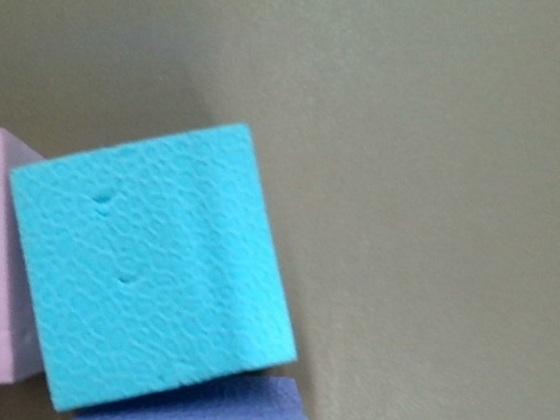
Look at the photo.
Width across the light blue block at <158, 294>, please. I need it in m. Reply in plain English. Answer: 0.057 metres wide.
